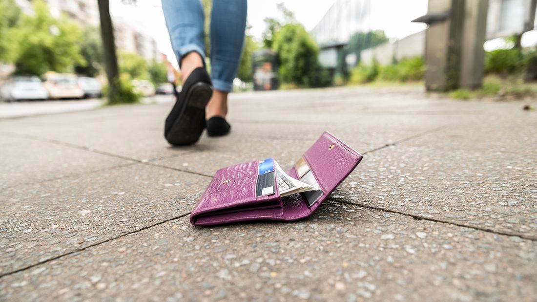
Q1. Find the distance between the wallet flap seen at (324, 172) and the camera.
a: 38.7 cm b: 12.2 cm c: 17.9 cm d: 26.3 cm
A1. a

